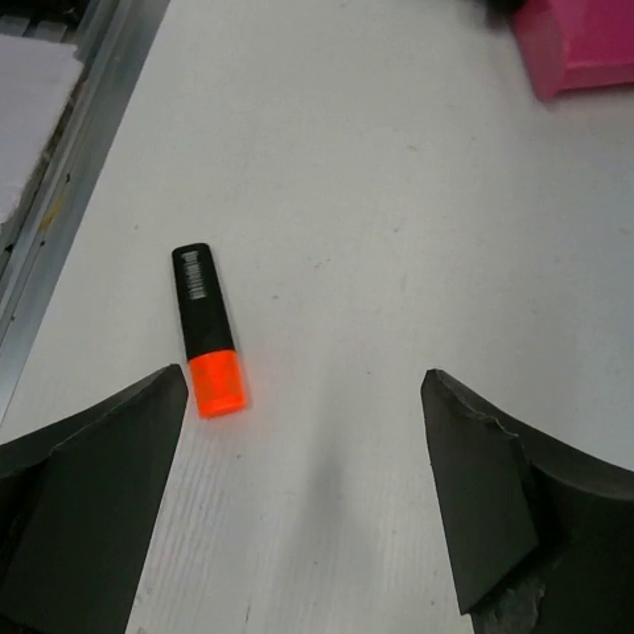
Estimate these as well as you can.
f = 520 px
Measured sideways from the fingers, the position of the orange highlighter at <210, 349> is 6 centimeters to the left.
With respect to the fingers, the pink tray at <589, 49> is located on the right.
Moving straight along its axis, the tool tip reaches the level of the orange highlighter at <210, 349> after 9 centimeters.
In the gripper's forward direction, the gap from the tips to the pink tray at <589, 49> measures 32 centimeters.
